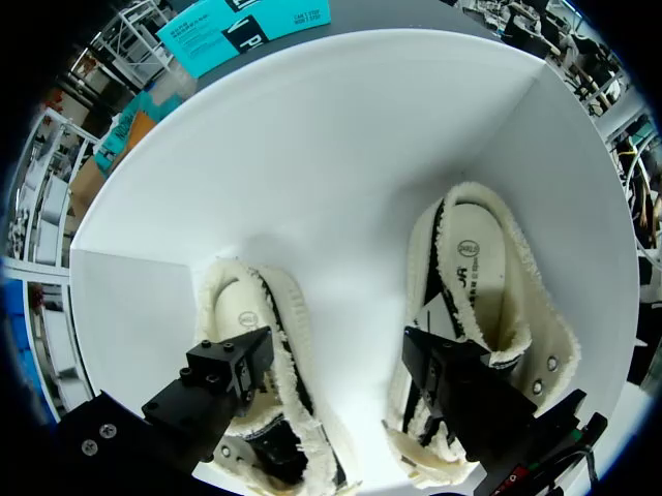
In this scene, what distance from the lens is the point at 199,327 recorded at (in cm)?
13.0

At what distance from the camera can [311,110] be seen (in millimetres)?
67

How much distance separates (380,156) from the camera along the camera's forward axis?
4.54 inches

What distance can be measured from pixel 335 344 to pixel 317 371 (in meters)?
0.030

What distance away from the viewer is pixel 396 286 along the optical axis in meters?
0.167

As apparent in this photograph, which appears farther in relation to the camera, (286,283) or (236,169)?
(286,283)

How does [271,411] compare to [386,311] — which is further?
[386,311]

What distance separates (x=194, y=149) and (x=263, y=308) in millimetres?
100

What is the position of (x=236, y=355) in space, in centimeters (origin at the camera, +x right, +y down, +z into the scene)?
(-3.7, 3.7, 6.7)

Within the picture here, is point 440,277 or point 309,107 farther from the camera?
point 440,277

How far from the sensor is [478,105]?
0.077 m

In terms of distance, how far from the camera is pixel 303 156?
9.5 centimetres

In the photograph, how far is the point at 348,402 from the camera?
0.523 ft

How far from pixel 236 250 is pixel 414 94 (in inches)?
7.07

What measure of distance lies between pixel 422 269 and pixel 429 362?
78 millimetres

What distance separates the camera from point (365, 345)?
0.164 meters

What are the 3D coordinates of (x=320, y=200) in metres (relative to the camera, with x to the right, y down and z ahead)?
(-0.012, -0.038, 0.152)
